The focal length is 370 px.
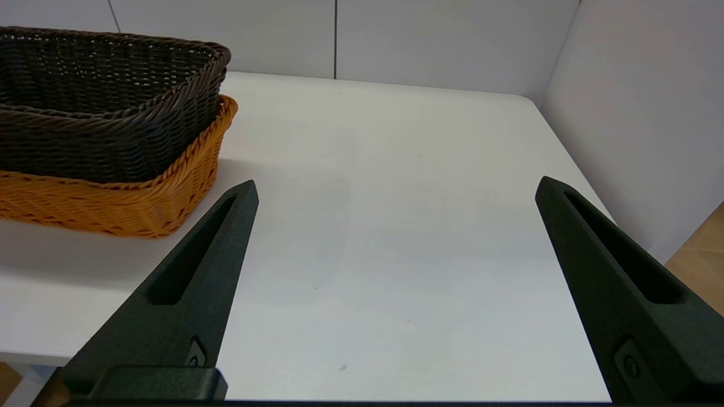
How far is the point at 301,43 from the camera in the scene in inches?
26.11

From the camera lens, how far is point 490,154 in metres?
0.52

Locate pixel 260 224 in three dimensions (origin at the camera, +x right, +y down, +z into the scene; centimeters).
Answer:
(-10.6, 1.8, 37.7)

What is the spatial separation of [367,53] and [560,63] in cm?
34.4

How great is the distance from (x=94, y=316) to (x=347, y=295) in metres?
0.20

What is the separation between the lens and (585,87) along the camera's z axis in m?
0.56

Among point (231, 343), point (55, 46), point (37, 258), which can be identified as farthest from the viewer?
point (55, 46)

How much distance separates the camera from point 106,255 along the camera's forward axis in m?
0.33

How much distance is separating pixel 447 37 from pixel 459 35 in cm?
2.1

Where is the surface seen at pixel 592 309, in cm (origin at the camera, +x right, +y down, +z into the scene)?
(5.8, 2.6, 9.2)

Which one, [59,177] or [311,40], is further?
[311,40]

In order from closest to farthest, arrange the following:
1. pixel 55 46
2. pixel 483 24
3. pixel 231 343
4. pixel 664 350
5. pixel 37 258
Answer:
pixel 664 350 → pixel 231 343 → pixel 37 258 → pixel 55 46 → pixel 483 24

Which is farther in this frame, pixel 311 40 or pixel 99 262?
pixel 311 40

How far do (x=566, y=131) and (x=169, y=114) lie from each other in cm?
58.7

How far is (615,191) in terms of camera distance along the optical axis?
18.67 inches

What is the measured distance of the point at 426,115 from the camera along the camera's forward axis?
1.987ft

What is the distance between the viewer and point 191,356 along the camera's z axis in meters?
0.08

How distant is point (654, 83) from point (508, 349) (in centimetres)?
37.2

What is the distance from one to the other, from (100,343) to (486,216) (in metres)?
0.39

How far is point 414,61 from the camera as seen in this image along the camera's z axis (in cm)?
67.4

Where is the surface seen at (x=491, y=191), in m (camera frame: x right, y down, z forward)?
(0.156, -0.018, 0.443)

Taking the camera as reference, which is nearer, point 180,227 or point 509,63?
point 180,227

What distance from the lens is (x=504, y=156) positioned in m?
0.51
